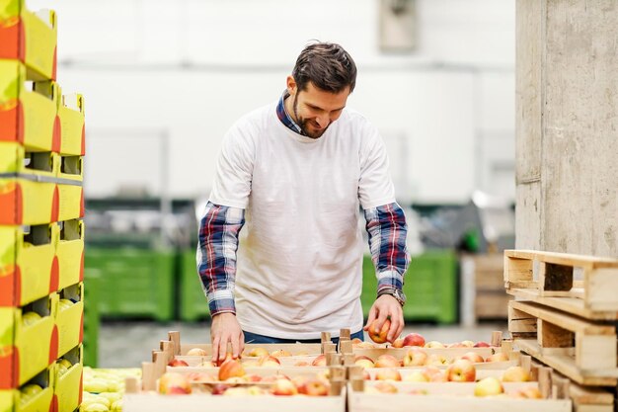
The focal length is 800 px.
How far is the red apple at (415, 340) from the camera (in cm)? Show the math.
Edges: (403, 339), (425, 340)
Actual size ≈ 7.3 cm
Apparent size = sqrt((425 - 403)^2 + (340 - 339)^2) = 22 px
Depth = focal length * actual size / apparent size = 800 * 7.3 / 22 = 265.5 cm
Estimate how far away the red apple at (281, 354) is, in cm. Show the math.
Edges: (270, 354), (290, 352)
Actual size ≈ 6.2 cm
Apparent size = sqrt((290 - 270)^2 + (354 - 352)^2) = 20 px
Depth = focal length * actual size / apparent size = 800 * 6.2 / 20 = 248.0 cm
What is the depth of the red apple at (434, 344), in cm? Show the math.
Edges: (425, 345), (444, 345)
Actual size ≈ 6.4 cm
Apparent size = 444 - 425 = 19 px
Depth = focal length * actual size / apparent size = 800 * 6.4 / 19 = 269.5 cm
